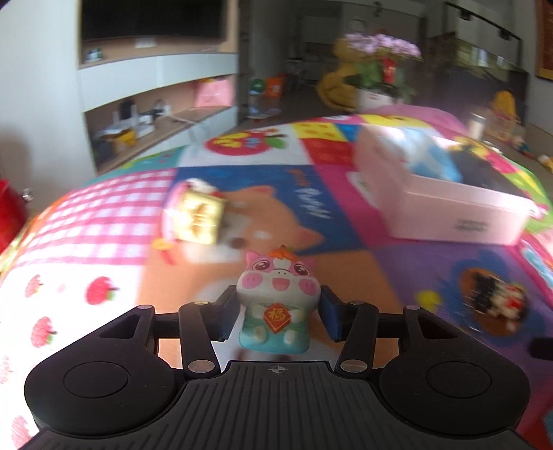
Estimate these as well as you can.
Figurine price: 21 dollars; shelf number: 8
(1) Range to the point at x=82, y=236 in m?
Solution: 0.216 m
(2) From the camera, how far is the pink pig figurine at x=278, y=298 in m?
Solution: 0.124 m
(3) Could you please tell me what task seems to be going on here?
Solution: The gripper seems to be picking up small toy figurines from a table, perhaps to put them in a box.
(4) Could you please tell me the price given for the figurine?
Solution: The price given for the figurine is 21 dollars.
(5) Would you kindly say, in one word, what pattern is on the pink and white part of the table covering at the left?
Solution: Checkered
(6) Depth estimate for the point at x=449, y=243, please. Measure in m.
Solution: 0.234 m
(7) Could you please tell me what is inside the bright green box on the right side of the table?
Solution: The box on the right side of the table is actually pink rather than green, and it holds some pale blue and dark items.
